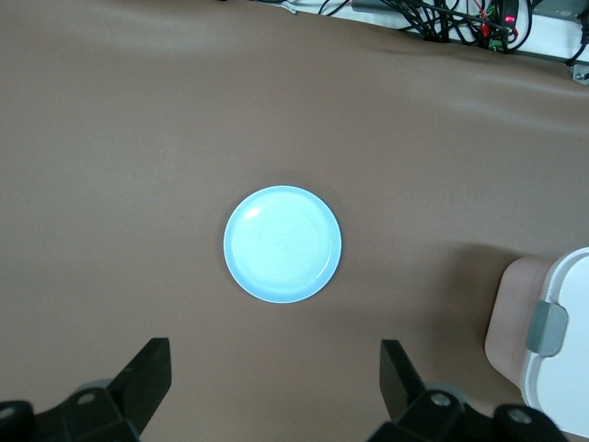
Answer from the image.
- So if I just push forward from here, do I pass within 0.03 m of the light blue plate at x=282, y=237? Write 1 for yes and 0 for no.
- 1
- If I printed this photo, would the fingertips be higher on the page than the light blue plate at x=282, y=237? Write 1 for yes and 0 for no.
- 0.
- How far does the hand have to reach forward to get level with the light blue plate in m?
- ~0.416 m.
